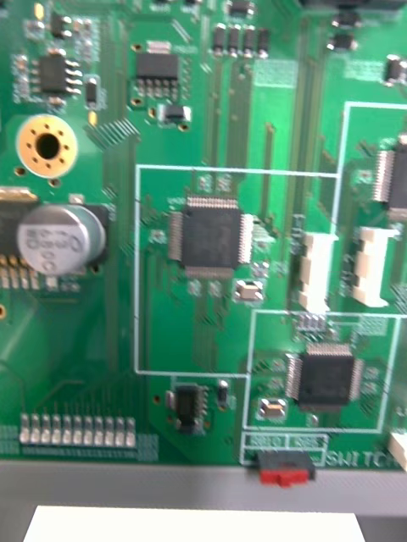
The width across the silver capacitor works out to 1.3 cm.
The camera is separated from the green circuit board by 5.5 cm.
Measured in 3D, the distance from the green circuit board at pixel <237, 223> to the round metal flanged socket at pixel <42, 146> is 3.4 cm.
